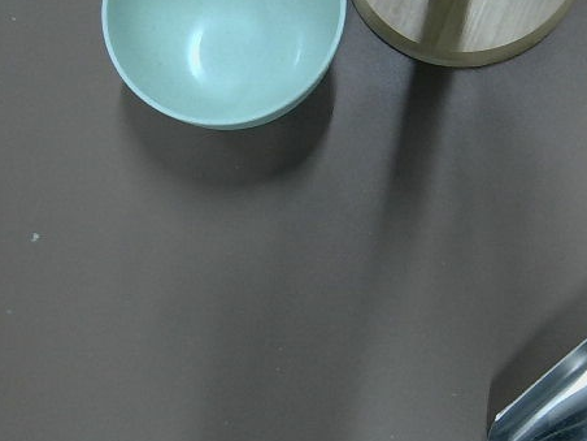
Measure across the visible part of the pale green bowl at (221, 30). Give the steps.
Real size ~ 12.9 cm
Edge pixels: (104, 34), (340, 34)
Size in the image = 340 - 104 = 236 px
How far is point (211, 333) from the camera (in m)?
0.363
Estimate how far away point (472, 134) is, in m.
0.365
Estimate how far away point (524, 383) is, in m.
0.348
